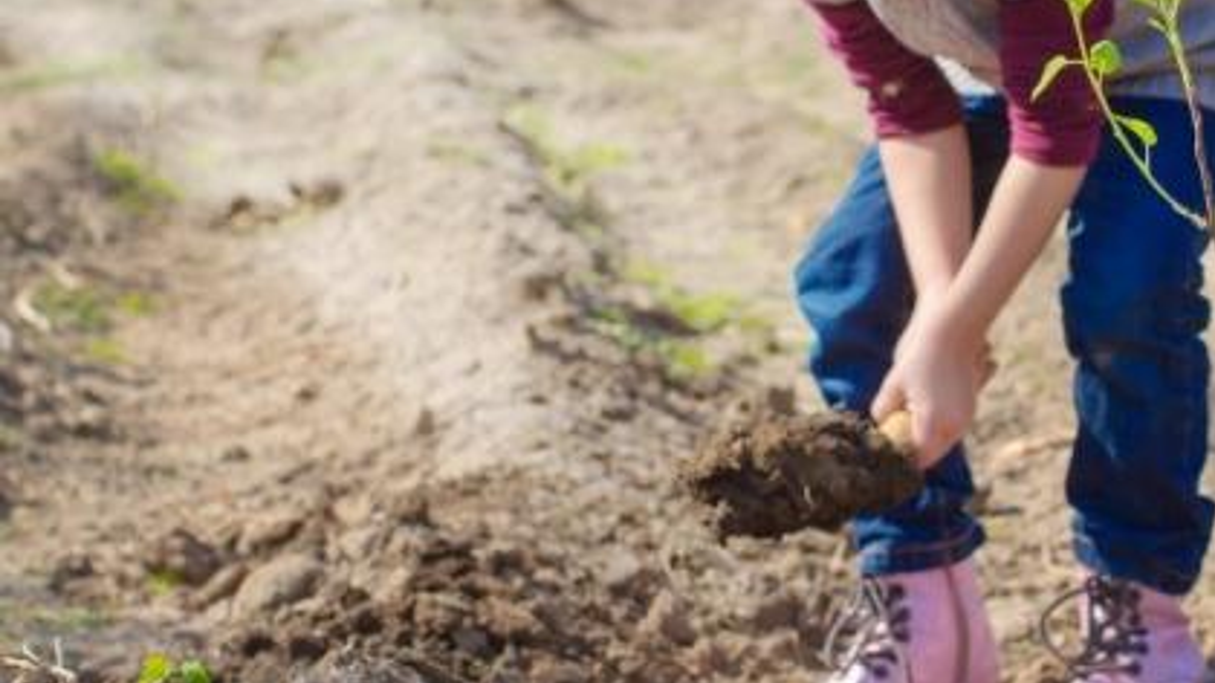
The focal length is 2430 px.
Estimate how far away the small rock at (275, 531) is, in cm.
409.0
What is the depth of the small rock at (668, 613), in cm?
370.3
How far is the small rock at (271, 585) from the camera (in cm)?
368.2
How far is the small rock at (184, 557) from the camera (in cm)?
403.1
